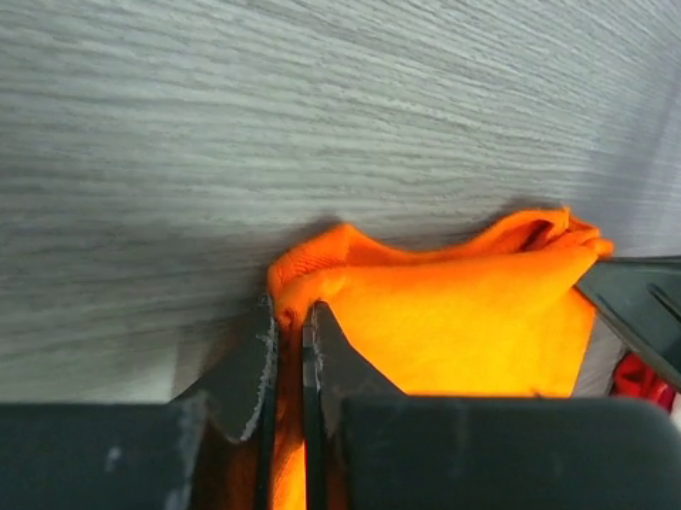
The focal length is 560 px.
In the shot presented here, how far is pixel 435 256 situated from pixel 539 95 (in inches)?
3.29

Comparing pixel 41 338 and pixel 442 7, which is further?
pixel 442 7

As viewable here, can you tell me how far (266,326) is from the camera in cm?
12.2

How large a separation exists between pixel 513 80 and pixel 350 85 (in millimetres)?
87

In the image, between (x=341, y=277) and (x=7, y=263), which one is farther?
(x=341, y=277)

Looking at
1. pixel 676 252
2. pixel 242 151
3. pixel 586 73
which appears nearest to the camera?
pixel 242 151

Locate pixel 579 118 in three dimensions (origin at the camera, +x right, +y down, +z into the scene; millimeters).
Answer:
(110, -63, 261)

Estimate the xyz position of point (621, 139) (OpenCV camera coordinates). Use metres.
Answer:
(0.151, -0.062, 0.306)

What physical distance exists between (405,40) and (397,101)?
18mm

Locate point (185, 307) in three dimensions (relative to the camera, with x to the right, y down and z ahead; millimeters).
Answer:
(-39, 13, 137)

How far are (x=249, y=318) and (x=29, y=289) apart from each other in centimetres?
4.7

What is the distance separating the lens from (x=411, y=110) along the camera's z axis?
0.174 m

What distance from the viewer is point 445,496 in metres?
0.032

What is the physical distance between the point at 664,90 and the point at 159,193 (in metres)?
0.317

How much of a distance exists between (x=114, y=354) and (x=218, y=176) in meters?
0.048

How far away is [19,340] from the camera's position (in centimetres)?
11.0

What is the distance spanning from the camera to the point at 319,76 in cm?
14.4

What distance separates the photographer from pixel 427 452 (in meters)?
0.033

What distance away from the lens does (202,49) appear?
118 millimetres

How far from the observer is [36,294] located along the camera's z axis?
110 mm

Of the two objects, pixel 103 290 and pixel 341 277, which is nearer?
pixel 103 290

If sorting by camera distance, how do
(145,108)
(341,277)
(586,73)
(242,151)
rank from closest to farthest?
(145,108) < (242,151) < (341,277) < (586,73)

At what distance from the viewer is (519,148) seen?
0.230 meters
